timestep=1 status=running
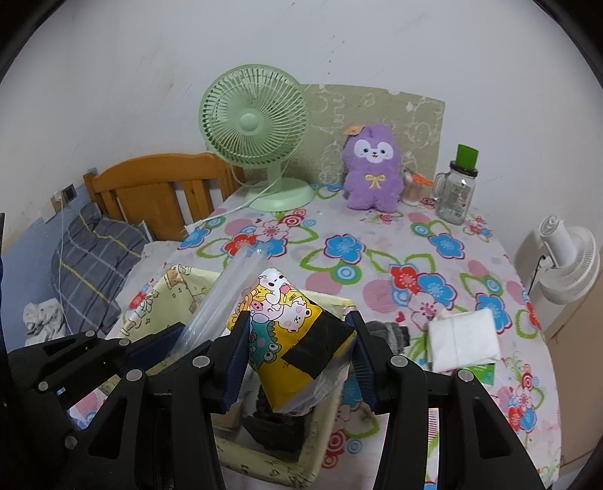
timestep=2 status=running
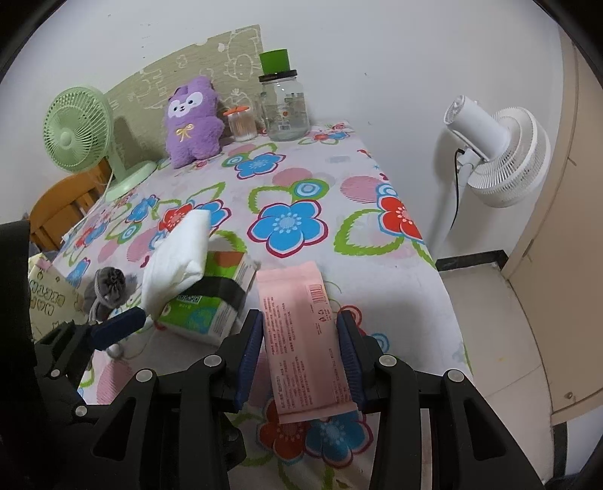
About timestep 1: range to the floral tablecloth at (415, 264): 36.9 cm
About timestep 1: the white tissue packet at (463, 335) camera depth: 20.9 cm
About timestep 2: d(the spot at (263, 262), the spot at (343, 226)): 8.4 cm
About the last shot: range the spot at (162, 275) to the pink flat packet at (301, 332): 10.9 cm
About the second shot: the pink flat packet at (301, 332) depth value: 11.4 cm
